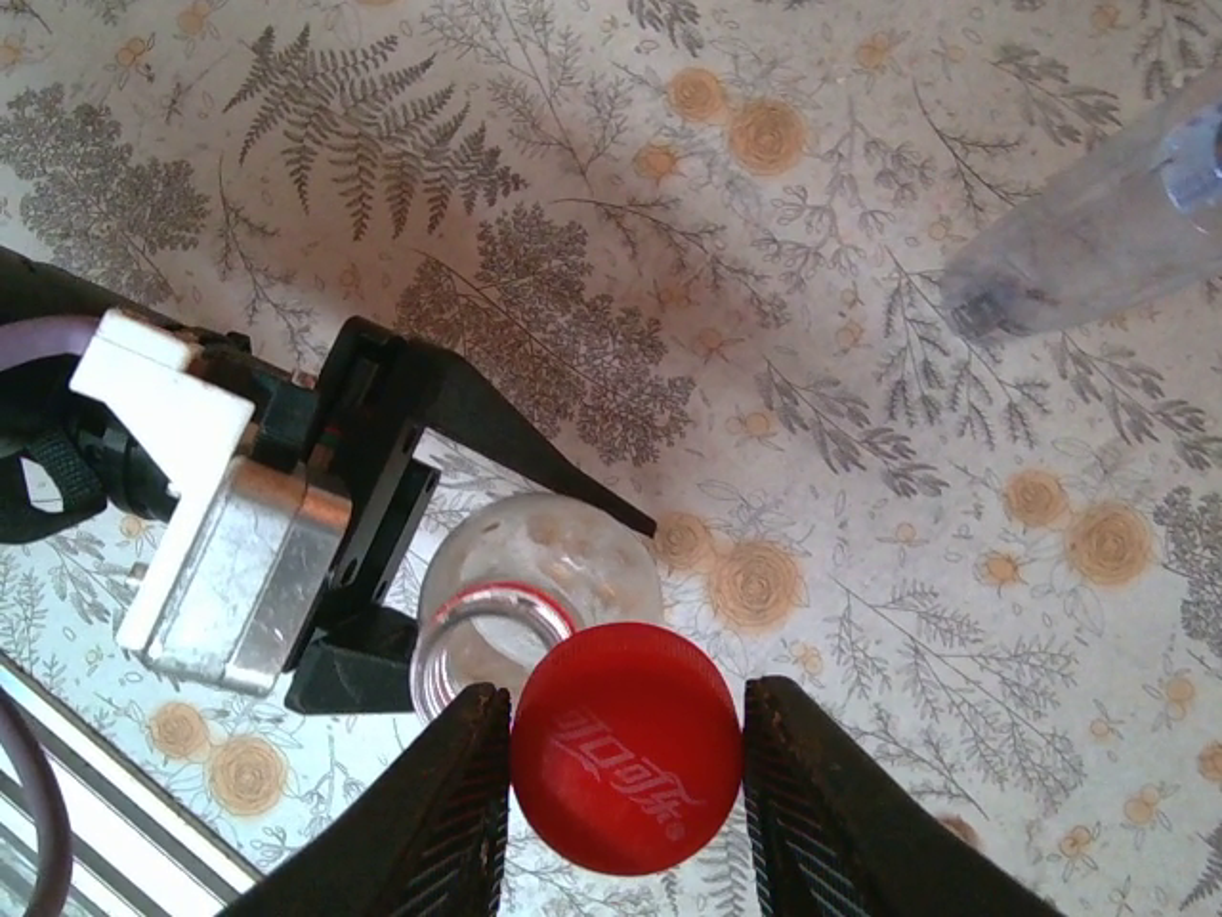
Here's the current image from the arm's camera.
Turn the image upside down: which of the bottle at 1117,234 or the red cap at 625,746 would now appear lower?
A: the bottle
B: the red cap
A
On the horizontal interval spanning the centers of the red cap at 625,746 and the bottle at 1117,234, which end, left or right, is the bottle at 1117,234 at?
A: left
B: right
B
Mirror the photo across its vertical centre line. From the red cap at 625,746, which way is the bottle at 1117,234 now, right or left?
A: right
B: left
B
